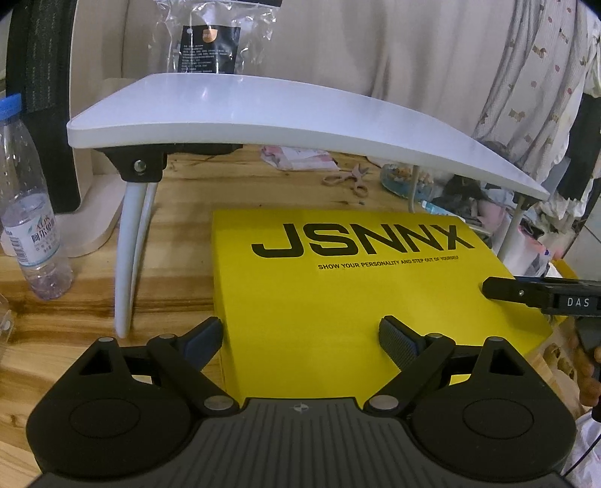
[request] camera to point (416, 59) distance pls
[reply] ~595 mm
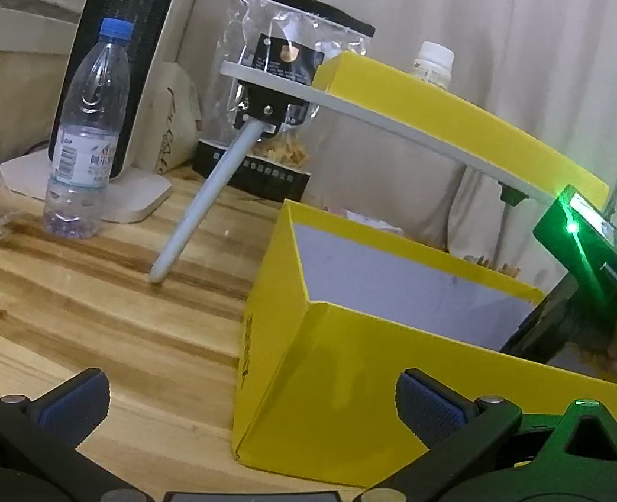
[request] camera to point (173, 226) distance pls
[reply] ~531 mm
